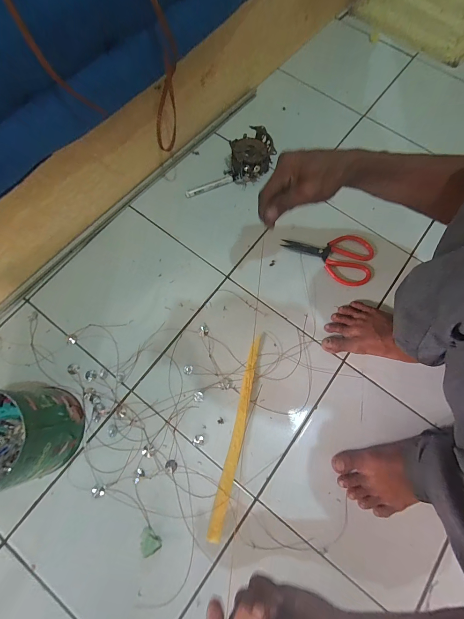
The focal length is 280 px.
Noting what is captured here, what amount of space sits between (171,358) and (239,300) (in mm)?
181

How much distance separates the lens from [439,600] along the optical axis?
0.44 metres

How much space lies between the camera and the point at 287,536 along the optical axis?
18.98 inches

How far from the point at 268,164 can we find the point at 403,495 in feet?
2.32

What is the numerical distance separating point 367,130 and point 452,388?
0.63 meters

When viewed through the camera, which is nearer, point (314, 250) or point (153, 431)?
point (153, 431)

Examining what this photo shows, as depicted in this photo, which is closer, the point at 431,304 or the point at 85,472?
the point at 431,304

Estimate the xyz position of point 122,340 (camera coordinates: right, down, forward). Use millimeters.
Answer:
(-218, 62, 586)

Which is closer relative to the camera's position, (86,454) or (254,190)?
(86,454)

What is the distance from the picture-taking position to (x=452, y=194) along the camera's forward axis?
1.058 feet

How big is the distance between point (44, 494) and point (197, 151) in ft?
2.54

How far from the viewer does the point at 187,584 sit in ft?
1.55

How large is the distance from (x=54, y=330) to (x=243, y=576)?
1.823 feet

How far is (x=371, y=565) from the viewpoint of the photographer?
46.0cm

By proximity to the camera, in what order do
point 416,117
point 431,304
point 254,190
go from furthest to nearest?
point 416,117 → point 254,190 → point 431,304

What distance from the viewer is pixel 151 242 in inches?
25.39

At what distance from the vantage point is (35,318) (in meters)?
0.61

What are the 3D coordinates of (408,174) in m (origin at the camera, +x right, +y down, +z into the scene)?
(0.215, -0.163, 0.323)

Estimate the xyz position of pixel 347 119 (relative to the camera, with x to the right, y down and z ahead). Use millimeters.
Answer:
(321, -523, 742)

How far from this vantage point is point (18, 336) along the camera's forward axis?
1.944 ft

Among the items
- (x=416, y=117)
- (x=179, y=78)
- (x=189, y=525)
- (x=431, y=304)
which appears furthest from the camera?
(x=416, y=117)

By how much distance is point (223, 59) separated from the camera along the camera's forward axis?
0.62m

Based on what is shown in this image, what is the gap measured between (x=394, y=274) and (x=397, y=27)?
78.6cm
